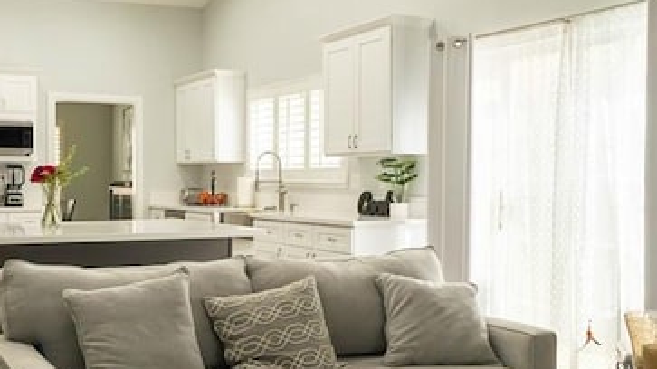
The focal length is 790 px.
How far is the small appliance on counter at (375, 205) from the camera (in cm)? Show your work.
Edges: (356, 202), (393, 202)
Physical span ≈ 27.5 cm
Span in the image = 393 - 356 = 37 px
Distance = focal length · physical span / span in the image = 790 · 27.5 / 37 = 587.2 cm
